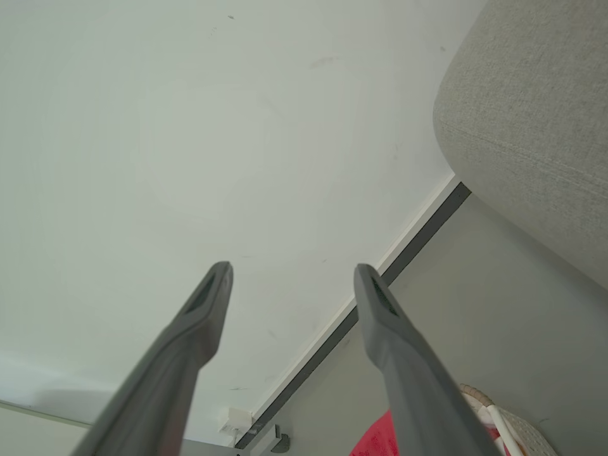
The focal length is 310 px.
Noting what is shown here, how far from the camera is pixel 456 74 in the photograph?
0.339 metres

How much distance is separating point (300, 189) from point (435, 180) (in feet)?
0.966

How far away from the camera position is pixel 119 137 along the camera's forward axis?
57.2cm

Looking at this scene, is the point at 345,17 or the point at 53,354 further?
the point at 53,354

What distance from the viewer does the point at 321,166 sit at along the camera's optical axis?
640mm

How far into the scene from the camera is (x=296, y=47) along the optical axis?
0.538 metres

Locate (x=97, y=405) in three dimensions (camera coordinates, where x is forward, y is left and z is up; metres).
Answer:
(0.883, 0.644, -0.552)

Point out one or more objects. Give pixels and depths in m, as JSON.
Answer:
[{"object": "seat", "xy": [577, 114], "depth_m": 0.196}]

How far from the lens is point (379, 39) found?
547mm

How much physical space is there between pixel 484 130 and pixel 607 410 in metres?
0.384

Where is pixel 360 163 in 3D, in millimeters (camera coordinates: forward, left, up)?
(646, -113, 131)

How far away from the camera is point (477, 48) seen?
31.3 centimetres

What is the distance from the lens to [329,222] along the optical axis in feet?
2.306

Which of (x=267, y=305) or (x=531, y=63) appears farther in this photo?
(x=267, y=305)

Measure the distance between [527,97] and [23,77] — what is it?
28.32 inches

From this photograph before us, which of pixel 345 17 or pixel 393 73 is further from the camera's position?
pixel 393 73

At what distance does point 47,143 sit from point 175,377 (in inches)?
27.36

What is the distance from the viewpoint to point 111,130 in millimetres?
565
